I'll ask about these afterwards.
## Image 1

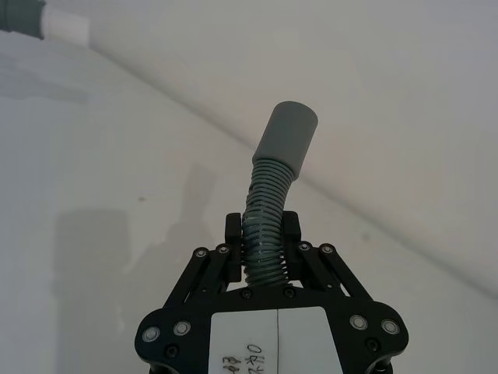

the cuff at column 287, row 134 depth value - 17.0 centimetres.
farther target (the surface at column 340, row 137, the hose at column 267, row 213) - The surface at column 340, row 137.
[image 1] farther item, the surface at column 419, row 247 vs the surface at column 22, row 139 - The surface at column 419, row 247.
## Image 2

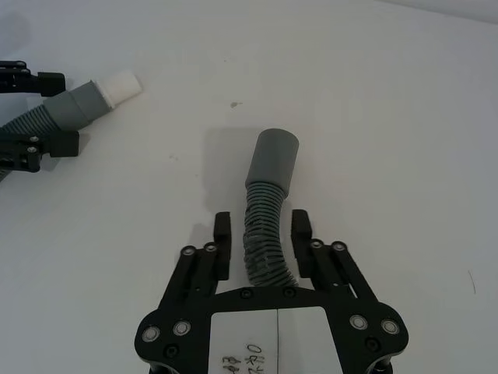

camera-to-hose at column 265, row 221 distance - 15.8 centimetres.
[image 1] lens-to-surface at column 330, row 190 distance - 40.1 centimetres.
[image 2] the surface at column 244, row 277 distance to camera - 18.1 centimetres.
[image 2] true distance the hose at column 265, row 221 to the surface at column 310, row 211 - 4.5 centimetres.
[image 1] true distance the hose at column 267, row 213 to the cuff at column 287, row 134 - 4.6 centimetres.
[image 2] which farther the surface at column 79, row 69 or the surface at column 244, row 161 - The surface at column 79, row 69.
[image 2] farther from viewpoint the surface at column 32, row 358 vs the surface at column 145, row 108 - The surface at column 145, row 108.
